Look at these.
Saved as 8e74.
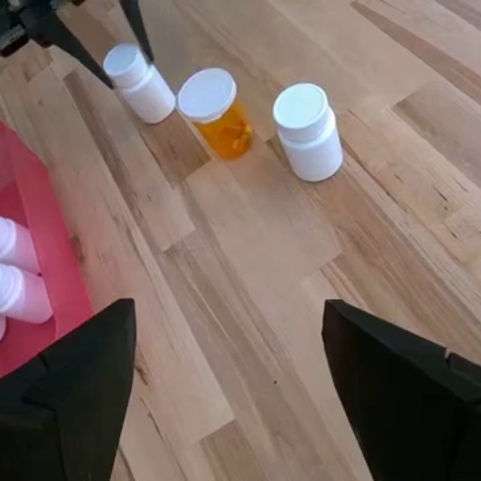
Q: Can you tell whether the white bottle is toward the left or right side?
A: left
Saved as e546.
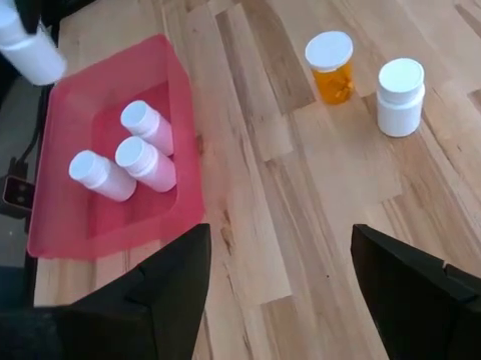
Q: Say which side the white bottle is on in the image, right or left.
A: right
